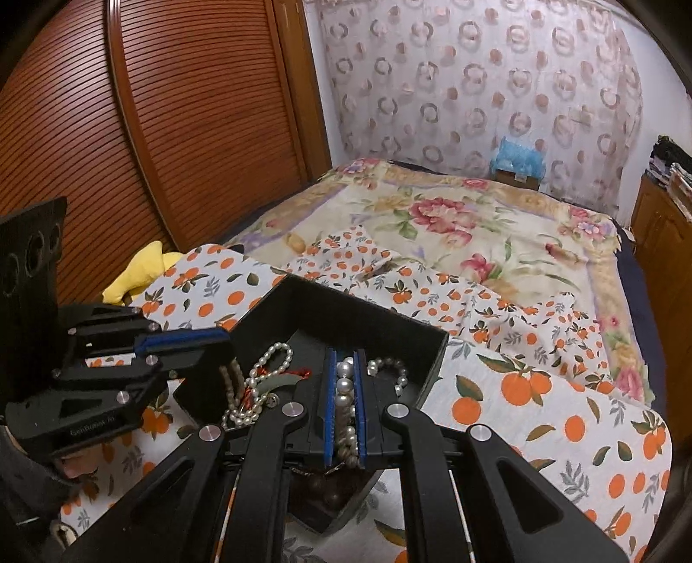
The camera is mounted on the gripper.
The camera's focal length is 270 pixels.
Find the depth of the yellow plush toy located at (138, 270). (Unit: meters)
0.507 meters
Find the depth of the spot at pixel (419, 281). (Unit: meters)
0.615 meters
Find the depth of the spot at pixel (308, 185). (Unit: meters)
1.204 meters
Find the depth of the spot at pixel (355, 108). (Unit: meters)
1.723 meters
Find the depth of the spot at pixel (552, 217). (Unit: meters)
0.799 meters
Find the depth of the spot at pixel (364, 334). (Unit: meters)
0.186 meters
